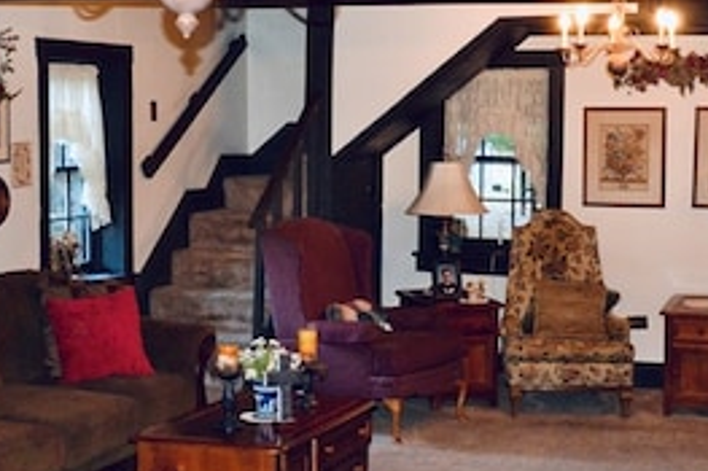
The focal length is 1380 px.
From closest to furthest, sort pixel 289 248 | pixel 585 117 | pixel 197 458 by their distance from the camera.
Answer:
pixel 197 458, pixel 289 248, pixel 585 117

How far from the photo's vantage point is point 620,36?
7.67 m

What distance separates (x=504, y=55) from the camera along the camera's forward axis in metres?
9.07

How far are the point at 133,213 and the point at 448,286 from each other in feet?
6.74

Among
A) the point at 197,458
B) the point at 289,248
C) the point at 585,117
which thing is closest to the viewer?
the point at 197,458

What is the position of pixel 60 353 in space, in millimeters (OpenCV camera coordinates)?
(-1409, 568, 6615)

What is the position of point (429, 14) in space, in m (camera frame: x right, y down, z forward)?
(0.48, -1.39, 8.68)

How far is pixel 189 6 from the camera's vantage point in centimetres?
305

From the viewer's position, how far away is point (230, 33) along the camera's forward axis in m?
9.92

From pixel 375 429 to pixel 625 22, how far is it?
9.02ft

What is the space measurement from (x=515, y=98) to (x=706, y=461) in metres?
3.04

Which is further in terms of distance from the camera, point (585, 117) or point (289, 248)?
point (585, 117)

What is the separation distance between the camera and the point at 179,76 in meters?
9.25

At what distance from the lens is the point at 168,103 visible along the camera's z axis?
9.14 m

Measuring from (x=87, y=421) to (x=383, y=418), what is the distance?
238cm

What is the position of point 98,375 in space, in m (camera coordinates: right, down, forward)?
(-1.23, 0.67, 6.60)

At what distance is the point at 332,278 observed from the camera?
7846 mm

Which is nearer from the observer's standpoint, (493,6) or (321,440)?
(321,440)

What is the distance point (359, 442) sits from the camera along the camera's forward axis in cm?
606

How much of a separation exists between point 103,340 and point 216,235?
9.10 feet

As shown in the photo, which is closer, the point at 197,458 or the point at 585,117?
the point at 197,458

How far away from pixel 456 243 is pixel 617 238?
3.44 feet

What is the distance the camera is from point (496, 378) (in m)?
8.39
